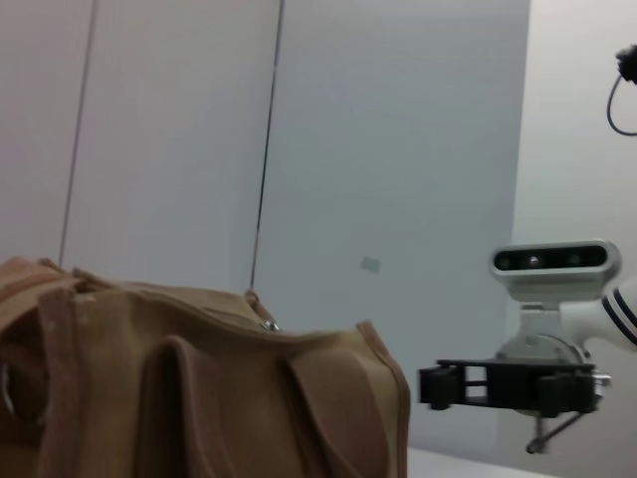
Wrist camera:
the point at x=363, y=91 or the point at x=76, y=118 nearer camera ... point at x=76, y=118
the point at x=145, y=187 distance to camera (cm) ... 75.1
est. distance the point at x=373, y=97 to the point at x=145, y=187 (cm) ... 40.4
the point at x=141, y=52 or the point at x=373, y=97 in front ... point at x=141, y=52
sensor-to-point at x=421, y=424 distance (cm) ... 89.3
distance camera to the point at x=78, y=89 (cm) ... 63.7
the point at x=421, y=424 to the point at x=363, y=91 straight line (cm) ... 52.1
